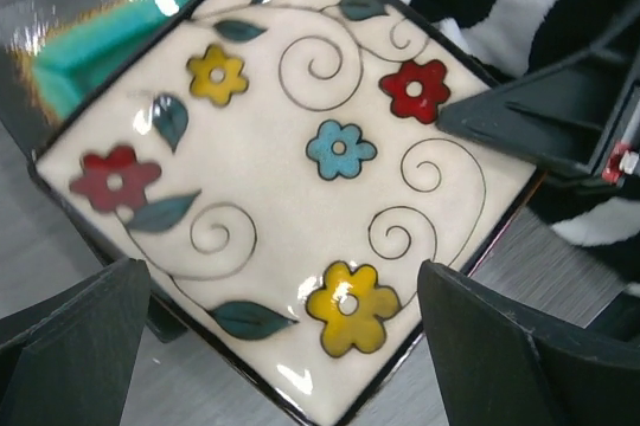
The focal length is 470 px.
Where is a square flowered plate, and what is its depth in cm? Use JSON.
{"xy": [264, 159], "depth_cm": 24.9}
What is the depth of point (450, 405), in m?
0.122
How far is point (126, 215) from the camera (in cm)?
23.5
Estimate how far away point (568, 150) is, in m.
0.243
